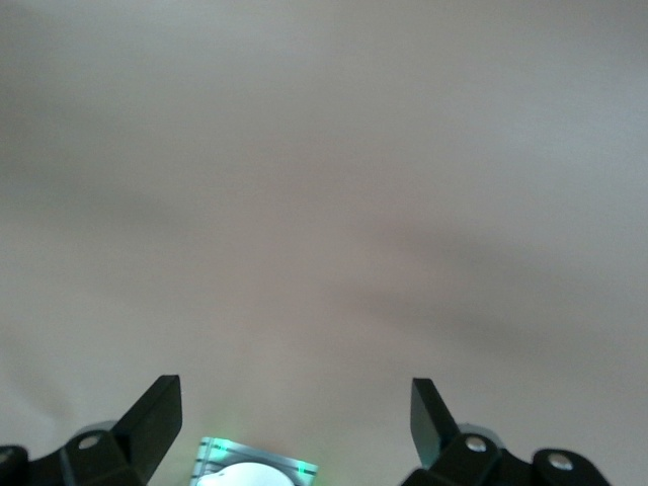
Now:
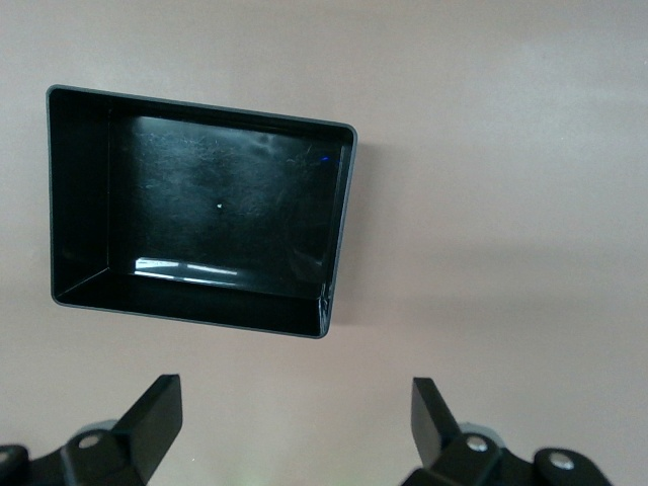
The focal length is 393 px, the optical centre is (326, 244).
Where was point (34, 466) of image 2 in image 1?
on the gripper
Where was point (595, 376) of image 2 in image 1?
[593, 412]
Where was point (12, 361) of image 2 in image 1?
[20, 249]
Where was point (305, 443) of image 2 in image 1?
[299, 403]
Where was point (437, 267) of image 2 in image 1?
[485, 273]
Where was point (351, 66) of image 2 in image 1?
[474, 37]
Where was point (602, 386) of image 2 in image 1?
[595, 422]
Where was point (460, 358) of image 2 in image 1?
[474, 364]
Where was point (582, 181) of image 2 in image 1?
out of view
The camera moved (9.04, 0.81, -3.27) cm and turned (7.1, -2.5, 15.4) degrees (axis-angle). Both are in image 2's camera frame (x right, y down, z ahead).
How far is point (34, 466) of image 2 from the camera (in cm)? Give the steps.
In image 1: it moves with the camera, so can't triangulate
Estimated depth: about 10.3 cm
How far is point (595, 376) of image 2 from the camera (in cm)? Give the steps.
In image 1: (593, 412)
Lens distortion: small
Corrected for the turn = (593, 412) rotated by (-7.1, 2.5, -15.4) degrees = (679, 391)
Parallax in x = 679 - 595 = 84 px
Pixels from centre = 679 - 326 = 353 px
Depth = (focal length * move right - pixels from centre * move ahead) / parallax = (393 * 9.04 - 353 * (-3.27)) / 84 = (3552.72 - (-1154.31)) / 84 = 4707.03 / 84 = 56.0 cm
